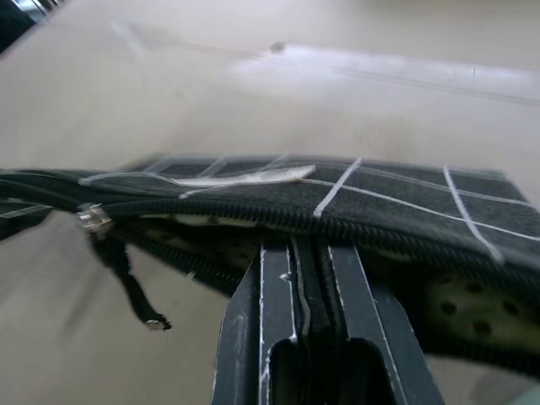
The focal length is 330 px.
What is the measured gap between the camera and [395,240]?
7.1 cm

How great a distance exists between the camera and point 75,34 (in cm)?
45.0

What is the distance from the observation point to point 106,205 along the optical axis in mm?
109

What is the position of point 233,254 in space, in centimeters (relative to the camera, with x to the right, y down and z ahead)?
(-1.0, 1.6, 10.1)

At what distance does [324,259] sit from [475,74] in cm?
19.3

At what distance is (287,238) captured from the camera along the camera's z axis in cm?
7.5

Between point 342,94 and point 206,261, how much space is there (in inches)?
6.61

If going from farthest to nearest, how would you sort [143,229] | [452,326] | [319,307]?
1. [143,229]
2. [452,326]
3. [319,307]

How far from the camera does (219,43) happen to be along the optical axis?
30.9 centimetres

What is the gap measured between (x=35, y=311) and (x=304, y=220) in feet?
0.77

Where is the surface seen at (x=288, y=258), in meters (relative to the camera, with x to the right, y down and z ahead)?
(0.005, 0.012, 0.070)

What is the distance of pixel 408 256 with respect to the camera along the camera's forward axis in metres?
0.07

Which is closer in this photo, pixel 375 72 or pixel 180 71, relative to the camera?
pixel 375 72

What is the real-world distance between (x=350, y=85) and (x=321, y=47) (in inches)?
2.08

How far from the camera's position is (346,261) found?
6.8 centimetres

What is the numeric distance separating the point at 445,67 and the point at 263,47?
145 mm

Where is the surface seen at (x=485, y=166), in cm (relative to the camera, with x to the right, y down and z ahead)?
(11.1, -1.8, 16.6)

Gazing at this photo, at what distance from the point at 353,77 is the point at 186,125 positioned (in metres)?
0.13

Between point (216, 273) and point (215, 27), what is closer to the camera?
point (216, 273)

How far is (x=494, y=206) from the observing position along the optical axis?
0.11 metres

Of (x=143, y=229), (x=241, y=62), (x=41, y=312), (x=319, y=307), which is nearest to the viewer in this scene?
(x=319, y=307)

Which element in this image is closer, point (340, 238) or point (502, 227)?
point (340, 238)

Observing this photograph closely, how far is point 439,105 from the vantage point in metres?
0.20
